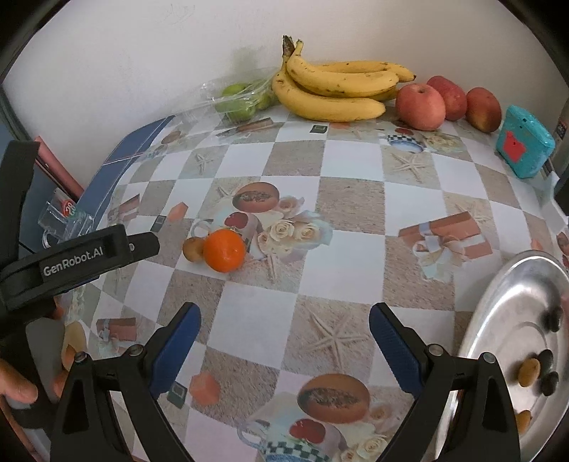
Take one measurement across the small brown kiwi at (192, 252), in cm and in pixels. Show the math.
True span ≈ 2.4 cm
Edges: (192, 262), (193, 236)
Span in pixels = sqrt((193 - 192)^2 + (262 - 236)^2) = 26 px
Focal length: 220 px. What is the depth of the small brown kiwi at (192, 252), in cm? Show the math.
Depth = focal length * true span / span in pixels = 220 * 2.4 / 26 = 20.3 cm
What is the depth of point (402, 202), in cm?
18.5
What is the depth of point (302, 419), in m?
0.122
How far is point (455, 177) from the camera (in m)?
0.182
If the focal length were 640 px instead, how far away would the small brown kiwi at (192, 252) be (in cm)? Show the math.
Depth = focal length * true span / span in pixels = 640 * 2.4 / 26 = 59.1 cm
